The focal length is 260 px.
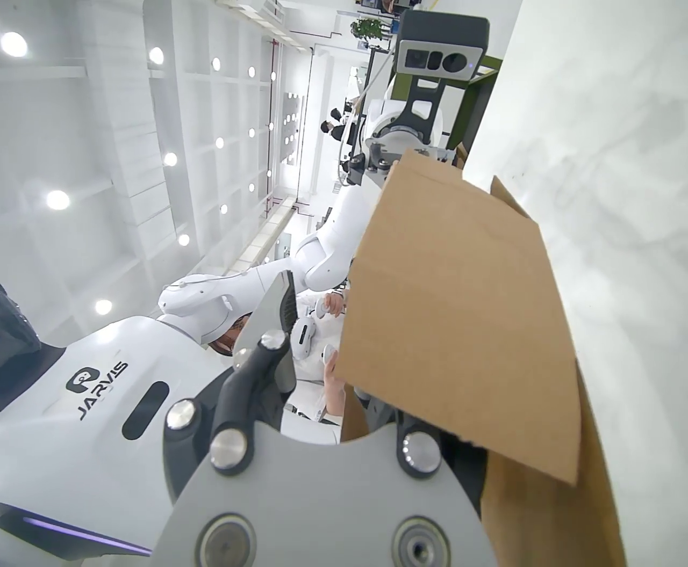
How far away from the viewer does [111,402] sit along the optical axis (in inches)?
10.12

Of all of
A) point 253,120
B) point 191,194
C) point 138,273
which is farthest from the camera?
point 253,120

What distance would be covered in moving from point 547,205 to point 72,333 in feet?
15.538

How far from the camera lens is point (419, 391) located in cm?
6.3

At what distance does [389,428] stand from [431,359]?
0.021 metres

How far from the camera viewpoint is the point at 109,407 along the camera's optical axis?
254mm

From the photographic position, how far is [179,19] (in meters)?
3.242

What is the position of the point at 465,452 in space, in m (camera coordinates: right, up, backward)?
(0.031, -0.047, -0.061)

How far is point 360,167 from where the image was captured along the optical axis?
0.239 meters

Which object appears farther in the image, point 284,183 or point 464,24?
point 284,183

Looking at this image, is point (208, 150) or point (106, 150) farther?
point (208, 150)

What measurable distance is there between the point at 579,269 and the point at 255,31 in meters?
6.669

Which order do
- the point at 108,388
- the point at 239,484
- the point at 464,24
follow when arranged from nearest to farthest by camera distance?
1. the point at 239,484
2. the point at 464,24
3. the point at 108,388

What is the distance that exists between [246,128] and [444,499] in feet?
21.145

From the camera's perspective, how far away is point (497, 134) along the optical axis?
43.0 centimetres

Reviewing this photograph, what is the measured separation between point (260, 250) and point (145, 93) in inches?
137.22

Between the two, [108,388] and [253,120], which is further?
[253,120]

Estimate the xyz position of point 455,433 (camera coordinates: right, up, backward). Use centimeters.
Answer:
(2.8, -4.1, -6.1)

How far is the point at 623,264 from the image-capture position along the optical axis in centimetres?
20.6

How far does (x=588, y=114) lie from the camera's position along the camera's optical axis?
0.839 ft

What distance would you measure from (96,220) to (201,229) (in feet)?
5.666

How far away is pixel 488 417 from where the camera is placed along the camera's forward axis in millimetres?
65

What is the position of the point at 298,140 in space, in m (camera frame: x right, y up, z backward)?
(-1.079, 3.014, -6.065)
